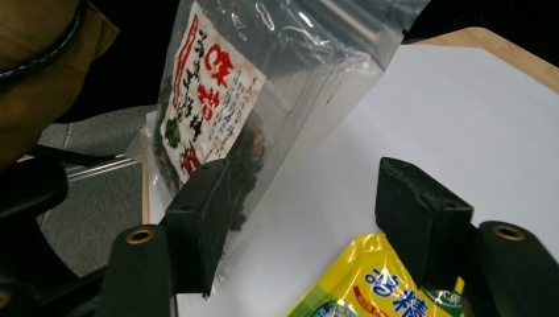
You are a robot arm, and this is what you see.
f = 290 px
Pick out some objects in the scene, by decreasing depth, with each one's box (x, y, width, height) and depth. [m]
1. black office chair: [403, 0, 156, 66], 1.239 m
2. brown bag: [0, 0, 119, 173], 0.278 m
3. yellow seasoning packet: [286, 234, 177, 83], 0.228 m

